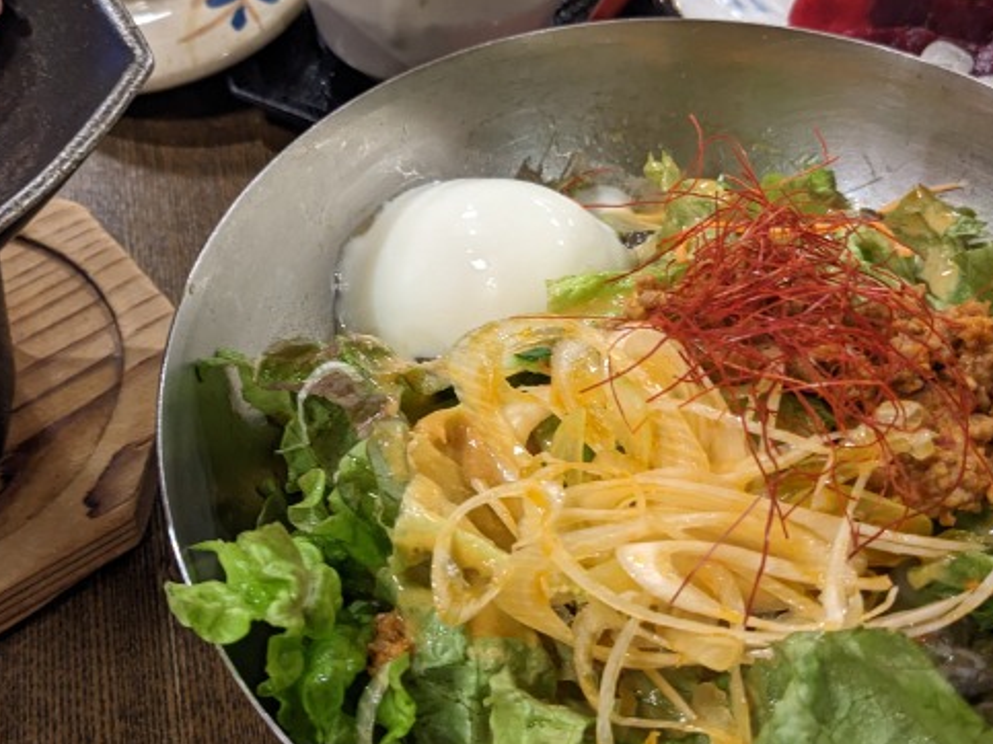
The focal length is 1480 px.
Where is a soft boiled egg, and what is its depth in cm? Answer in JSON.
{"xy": [465, 259], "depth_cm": 31.8}
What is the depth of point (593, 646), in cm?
25.5
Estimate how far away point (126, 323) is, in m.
0.34
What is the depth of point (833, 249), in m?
0.29
